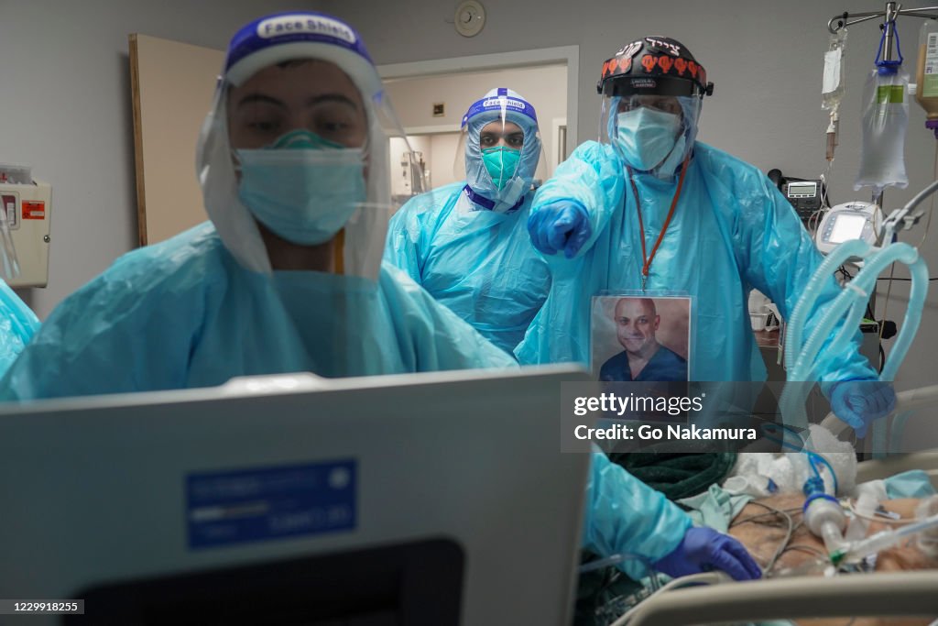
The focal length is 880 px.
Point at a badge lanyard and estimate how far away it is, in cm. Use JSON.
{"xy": [666, 222], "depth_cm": 182.0}
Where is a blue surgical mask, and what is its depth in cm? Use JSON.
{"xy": [302, 187], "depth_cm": 107.3}
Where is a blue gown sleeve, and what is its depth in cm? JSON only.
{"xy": [791, 271], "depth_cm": 172.0}
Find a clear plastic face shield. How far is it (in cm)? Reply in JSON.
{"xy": [300, 145], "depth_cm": 107.5}
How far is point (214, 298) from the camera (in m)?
1.075
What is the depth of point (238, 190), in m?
1.098
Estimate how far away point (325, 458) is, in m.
0.680
